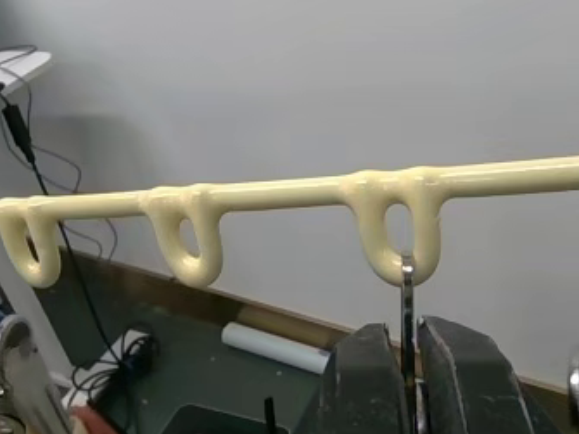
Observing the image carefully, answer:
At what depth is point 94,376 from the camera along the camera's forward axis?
116.4 cm

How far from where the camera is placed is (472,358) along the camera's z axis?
80mm

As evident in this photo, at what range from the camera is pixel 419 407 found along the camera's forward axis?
8.3cm

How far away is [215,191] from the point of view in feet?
0.423

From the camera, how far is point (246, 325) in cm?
130.0

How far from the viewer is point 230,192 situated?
5.05 inches

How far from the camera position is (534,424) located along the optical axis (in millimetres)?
69

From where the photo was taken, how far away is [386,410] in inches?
2.78

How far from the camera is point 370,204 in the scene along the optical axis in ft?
0.374
